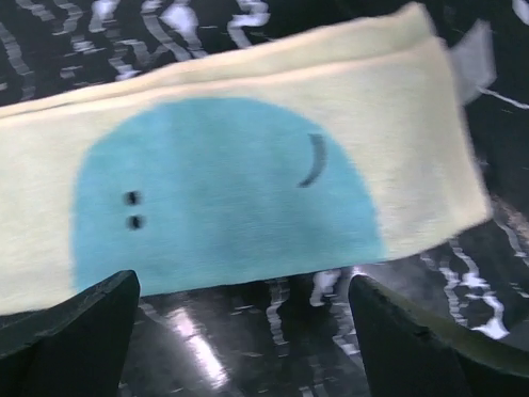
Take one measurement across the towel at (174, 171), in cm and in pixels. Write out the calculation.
Real size ≈ 12.8 cm
Edges: (151, 74), (202, 286)
Size in the image = √((202 - 151)² + (286 - 74)²) = 218 px
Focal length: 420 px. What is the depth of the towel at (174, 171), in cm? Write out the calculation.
Depth = focal length × real size / size in the image = 420 × 12.8 / 218 = 24.7 cm
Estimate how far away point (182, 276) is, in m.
0.243
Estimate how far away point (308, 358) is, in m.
0.237
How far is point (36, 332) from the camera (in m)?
0.091
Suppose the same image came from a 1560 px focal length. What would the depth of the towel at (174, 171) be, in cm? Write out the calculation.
Depth = focal length × real size / size in the image = 1560 × 12.8 / 218 = 91.6 cm
